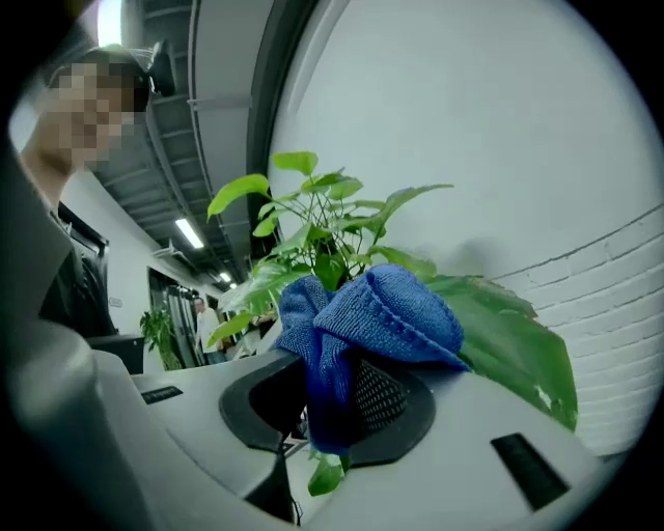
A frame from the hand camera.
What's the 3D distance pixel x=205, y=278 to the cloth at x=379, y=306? Around 654.4 cm.
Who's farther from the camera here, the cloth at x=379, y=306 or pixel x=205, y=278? Pixel x=205, y=278.
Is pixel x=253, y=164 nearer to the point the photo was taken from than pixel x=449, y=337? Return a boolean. False
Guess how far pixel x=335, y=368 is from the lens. Around 7.7 cm.
